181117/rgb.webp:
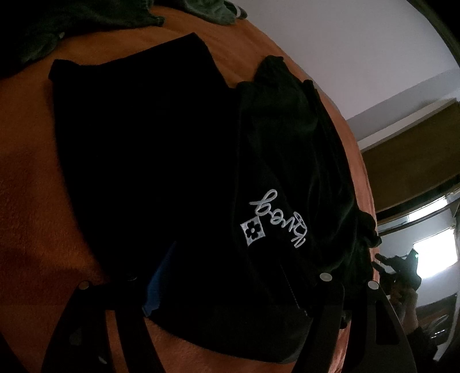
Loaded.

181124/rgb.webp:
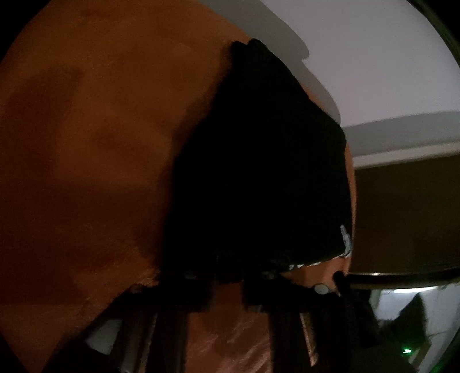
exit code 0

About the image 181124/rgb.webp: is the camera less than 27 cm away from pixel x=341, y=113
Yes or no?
no

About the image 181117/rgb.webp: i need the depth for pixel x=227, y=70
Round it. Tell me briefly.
24 cm, roughly.

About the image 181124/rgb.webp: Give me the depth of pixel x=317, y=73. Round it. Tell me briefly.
38 cm from the camera.

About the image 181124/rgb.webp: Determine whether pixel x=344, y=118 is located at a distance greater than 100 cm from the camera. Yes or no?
no

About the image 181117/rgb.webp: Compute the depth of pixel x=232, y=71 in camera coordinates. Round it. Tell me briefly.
Around 25 cm.

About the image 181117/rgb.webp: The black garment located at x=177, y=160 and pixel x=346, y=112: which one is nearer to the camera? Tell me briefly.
The black garment located at x=177, y=160 sits closer.

